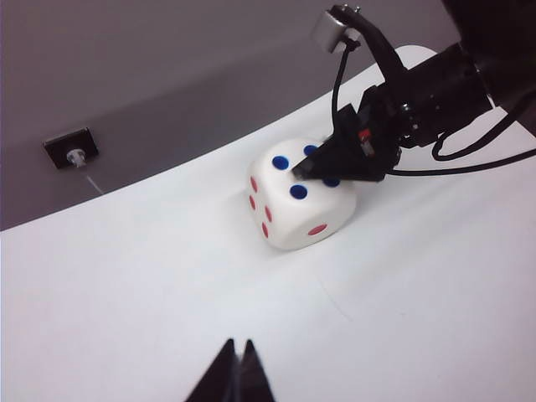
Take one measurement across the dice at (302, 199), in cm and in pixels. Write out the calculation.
Real size ≈ 11.1 cm
Edge pixels: (275, 144), (322, 239)
Size in pixels = sqrt((322 - 275)^2 + (239 - 144)^2) = 106 px
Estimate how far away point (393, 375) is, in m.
0.34
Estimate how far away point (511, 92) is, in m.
0.25
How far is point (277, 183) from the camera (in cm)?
34.1
